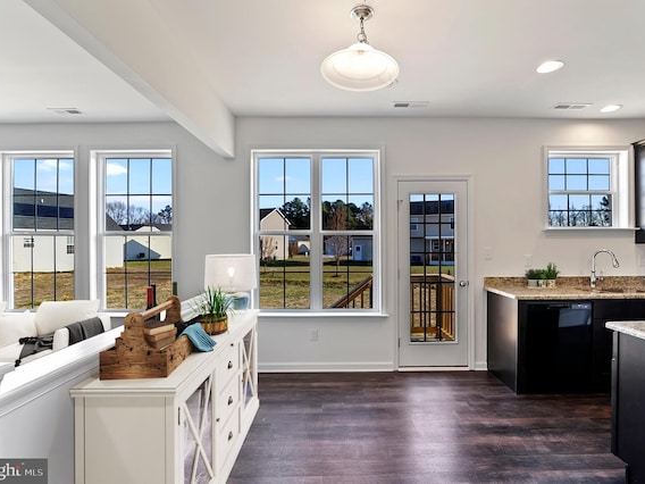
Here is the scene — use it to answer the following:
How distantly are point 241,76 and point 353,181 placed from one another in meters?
1.59

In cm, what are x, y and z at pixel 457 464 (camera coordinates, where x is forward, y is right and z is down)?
(230, 82, 135)

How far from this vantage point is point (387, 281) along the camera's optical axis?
3967 millimetres

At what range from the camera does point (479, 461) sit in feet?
7.61

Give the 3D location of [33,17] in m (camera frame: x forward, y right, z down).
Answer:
(2.18, -1.62, -1.26)

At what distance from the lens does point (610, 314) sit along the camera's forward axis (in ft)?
11.0

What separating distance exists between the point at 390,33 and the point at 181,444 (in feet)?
8.09

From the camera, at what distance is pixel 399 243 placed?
397 cm

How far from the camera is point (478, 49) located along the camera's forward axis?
2.54 meters

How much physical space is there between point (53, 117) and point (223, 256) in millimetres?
2587

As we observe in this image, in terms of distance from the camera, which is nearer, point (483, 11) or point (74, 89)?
point (483, 11)

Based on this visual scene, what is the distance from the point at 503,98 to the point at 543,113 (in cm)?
71

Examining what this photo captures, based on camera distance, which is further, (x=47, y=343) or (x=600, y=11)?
(x=47, y=343)

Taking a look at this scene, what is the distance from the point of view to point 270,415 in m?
2.97

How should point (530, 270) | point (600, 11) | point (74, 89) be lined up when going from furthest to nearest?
point (530, 270), point (74, 89), point (600, 11)

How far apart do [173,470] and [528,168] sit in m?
4.06

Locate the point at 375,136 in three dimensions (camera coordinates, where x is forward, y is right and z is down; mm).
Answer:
(3994, 558, -1103)

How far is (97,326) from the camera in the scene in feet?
10.2

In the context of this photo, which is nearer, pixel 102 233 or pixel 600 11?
pixel 600 11

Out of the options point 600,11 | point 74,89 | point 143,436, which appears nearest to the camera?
point 143,436

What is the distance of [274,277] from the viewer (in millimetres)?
4141

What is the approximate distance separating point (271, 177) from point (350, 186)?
0.85 meters

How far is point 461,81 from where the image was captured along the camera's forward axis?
3.06 m
